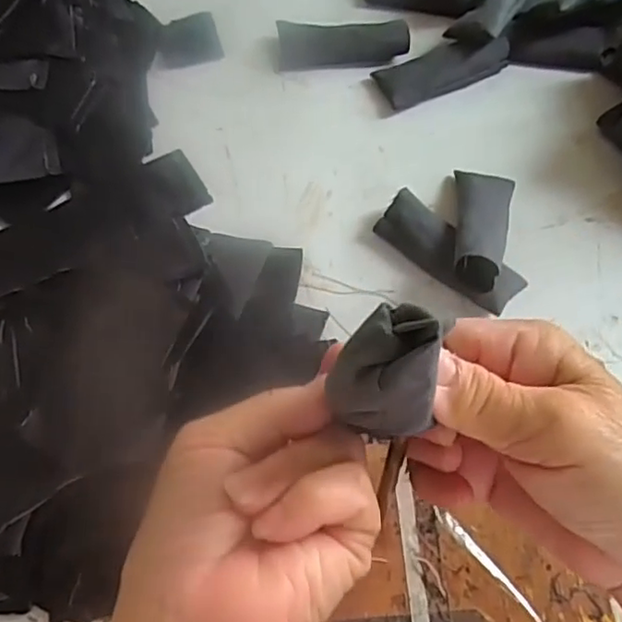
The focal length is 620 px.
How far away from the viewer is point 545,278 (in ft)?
1.40

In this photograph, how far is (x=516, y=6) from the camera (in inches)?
19.66

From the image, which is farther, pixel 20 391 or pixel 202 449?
pixel 20 391

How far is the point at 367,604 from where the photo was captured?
32.9 cm

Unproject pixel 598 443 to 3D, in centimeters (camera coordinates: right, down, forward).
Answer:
(8.3, 3.8, 17.9)

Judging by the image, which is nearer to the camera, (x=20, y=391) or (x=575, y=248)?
(x=20, y=391)

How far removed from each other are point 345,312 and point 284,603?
10.02 inches

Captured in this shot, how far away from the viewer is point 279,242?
1.438ft

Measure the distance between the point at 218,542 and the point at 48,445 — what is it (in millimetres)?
201

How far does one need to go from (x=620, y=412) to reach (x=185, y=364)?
0.25 meters

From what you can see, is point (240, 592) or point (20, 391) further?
point (20, 391)

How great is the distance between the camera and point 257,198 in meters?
0.46

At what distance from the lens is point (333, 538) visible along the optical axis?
0.629 ft

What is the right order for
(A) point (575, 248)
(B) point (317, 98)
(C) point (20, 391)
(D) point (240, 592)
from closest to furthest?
(D) point (240, 592), (C) point (20, 391), (A) point (575, 248), (B) point (317, 98)

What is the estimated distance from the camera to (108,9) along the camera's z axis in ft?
1.77

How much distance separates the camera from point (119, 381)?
0.36 m

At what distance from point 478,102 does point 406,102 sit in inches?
2.26

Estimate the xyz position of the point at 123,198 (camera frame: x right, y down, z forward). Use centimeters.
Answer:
(-13.8, -8.2, 45.6)

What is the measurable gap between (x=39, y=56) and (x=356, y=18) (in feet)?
0.84

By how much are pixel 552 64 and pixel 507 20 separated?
0.06m

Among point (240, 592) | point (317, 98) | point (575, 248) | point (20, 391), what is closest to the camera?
point (240, 592)

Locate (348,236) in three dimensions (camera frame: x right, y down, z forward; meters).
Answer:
(0.027, -0.053, 0.445)

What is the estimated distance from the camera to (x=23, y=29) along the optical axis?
474mm
